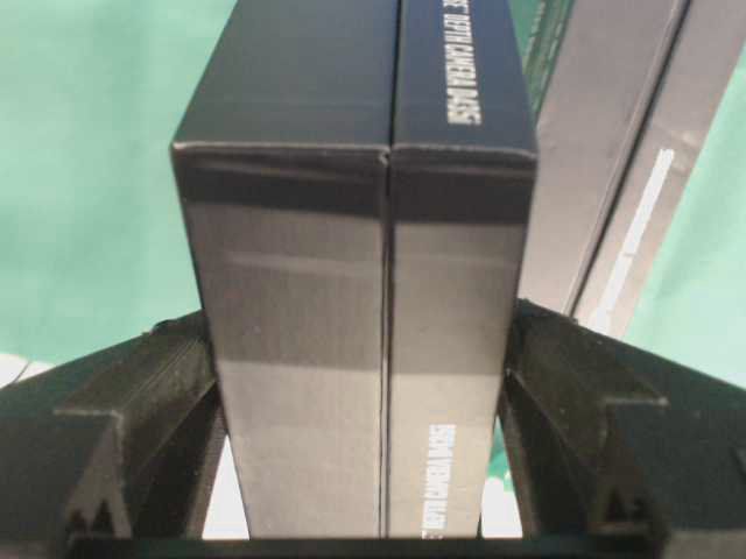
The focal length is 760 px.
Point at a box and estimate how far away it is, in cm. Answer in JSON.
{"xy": [293, 141], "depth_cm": 9.3}
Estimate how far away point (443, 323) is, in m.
0.111
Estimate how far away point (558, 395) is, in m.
0.116
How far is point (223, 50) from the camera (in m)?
0.110
